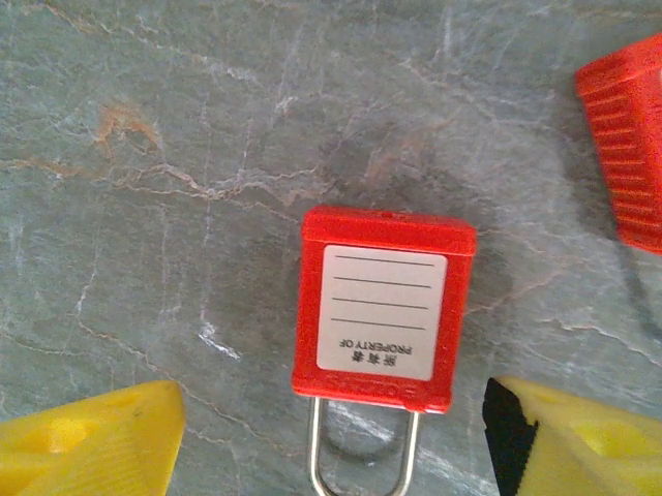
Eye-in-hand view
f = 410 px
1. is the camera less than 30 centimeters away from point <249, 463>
yep
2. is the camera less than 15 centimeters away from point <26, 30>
yep
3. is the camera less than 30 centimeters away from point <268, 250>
yep
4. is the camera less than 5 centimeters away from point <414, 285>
nope
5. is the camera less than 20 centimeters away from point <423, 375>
yep
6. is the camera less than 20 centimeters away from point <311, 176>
yep
